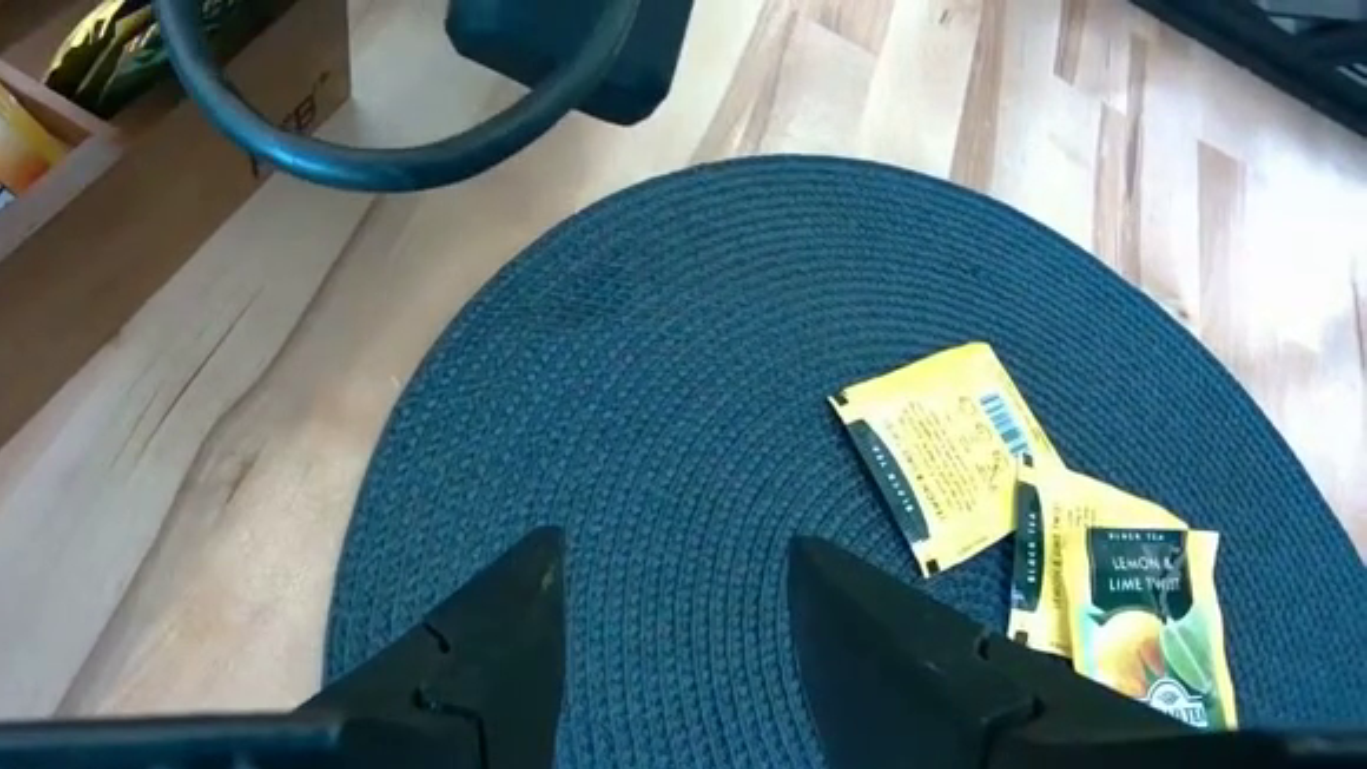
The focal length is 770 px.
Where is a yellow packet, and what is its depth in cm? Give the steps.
Position in the image: (939, 423)
Opposite edges: (909, 365), (1003, 537)
Span in the image = √((1003 − 909)² + (537 − 365)²) = 196 px
Physical span ≈ 6.5 cm
Distance from the camera = focal length × physical span ÷ span in the image = 770 × 6.5 ÷ 196 = 25.5 cm
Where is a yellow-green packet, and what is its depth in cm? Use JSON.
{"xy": [1066, 503], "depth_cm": 26.0}
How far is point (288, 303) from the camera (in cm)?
21.6
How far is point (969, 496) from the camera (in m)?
0.252
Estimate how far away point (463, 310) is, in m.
0.229
